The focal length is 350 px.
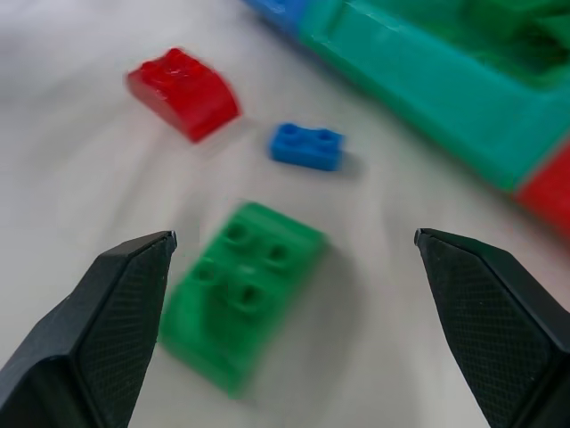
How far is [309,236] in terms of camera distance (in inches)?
4.96

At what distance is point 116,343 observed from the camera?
0.065 m

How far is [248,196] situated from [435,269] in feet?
0.293

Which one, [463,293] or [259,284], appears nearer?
[463,293]

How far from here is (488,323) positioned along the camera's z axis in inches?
2.71

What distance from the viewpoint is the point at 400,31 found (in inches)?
5.63

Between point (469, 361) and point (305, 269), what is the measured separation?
0.057 meters

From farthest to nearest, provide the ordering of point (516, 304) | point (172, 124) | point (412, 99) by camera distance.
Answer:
point (172, 124) → point (412, 99) → point (516, 304)

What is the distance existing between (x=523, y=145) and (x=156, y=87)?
0.155 m

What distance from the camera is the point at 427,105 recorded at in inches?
5.42

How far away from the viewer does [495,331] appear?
0.067 metres

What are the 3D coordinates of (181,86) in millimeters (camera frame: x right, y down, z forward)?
(-48, -62, 170)

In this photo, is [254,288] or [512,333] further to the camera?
[254,288]

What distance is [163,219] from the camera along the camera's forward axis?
6.09 inches

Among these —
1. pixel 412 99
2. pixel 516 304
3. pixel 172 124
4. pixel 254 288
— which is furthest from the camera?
pixel 172 124

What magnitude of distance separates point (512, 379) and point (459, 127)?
0.311 ft

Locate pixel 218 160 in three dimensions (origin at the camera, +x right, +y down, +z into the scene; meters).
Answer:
(-0.030, -0.026, 0.173)

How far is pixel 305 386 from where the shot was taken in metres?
0.112

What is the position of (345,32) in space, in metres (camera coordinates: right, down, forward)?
(0.030, -0.083, 0.162)

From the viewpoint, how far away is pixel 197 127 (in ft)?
0.565

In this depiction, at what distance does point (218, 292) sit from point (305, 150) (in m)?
0.078

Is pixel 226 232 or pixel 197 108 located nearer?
pixel 226 232

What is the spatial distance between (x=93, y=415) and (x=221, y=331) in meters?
0.049
